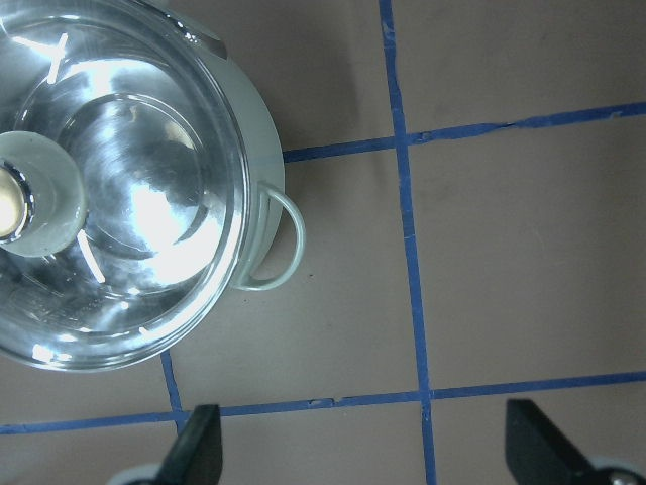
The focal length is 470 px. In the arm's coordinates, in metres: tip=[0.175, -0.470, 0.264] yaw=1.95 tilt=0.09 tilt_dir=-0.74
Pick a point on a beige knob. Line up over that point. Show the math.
Beige knob: pixel (12, 196)
Going straight down, the gripper lands at: (363, 267)
Error right in the picture ~ -0.171 m
Error up in the picture ~ 0.075 m
Picture right, in the arm's axes = (cos(yaw), sin(yaw)) = (cos(1.95), sin(1.95)) = (-0.370, 0.929)
Picture up, in the arm's axes = (-sin(yaw), cos(yaw)) = (-0.929, -0.370)
Move = error right * picture right + error up * picture up = -0.171 * (-0.370, 0.929) + 0.075 * (-0.929, -0.370) = (-0.006, -0.187) m
New position = tip + move = (0.175, -0.470) + (-0.006, -0.187) = (0.169, -0.657) m
Distance to move = sqrt((-0.006)**2 + (-0.187)**2) = 0.187 m
Lined up before the move (within 0.02 m)? 0.187 >= 0.02, so no
